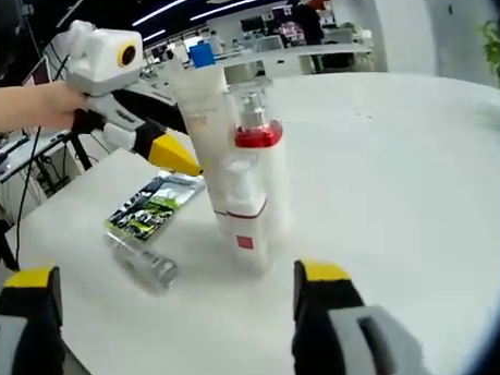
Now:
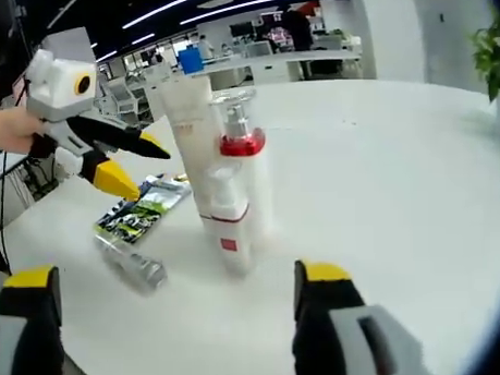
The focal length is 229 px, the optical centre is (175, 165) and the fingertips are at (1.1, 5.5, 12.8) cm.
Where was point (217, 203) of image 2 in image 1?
[233, 198]
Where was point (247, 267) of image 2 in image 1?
[264, 266]
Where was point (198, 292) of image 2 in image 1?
[212, 292]
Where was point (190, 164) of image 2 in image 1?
[204, 157]
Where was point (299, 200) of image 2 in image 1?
[315, 194]
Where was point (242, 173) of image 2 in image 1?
[259, 166]
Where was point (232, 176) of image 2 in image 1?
[249, 168]
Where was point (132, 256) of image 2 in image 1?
[144, 253]
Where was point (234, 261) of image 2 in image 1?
[251, 259]
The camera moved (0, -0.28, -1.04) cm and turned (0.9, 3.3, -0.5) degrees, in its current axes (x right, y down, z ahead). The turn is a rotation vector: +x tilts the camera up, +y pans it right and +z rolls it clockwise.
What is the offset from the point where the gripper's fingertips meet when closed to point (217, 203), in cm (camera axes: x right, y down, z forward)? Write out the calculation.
In image 1: (233, 198)
Lens distortion: small
Corrected for the turn = (233, 198) rotated by (-0.9, -3.3, 0.5) degrees = (219, 202)
Parallax in x = 219 - 217 = 2 px, too small to triangulate
Depth ≈ 17.7 cm
Right of the camera = (x - centre x) · depth / focal length = (217 - 175) · 17.7 / 229 = 3.2 cm
Down from the camera = (y - centre y) · depth / focal length = (203 - 165) · 17.7 / 229 = 2.9 cm
Offset = (right, down, depth) - fingertips = (3.2, 2.9, 17.7) - (1.1, 5.5, 12.8) = (2.1, -2.6, 4.9) cm
If I closed now, would that point be between the fingertips? no
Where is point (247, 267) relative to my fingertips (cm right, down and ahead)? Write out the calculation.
In image 1: (264, 266)
Lens distortion: too large to triangulate
Depth ≈ 20.1 cm
Right of the camera ≈ 7.1 cm
Down from the camera ≈ 10.0 cm
Offset = (right, down, depth) - fingertips = (7.1, 10.0, 20.1) - (1.1, 5.5, 12.8) = (6.0, 4.5, 7.3) cm
If I closed now, would that point be between the fingertips? no
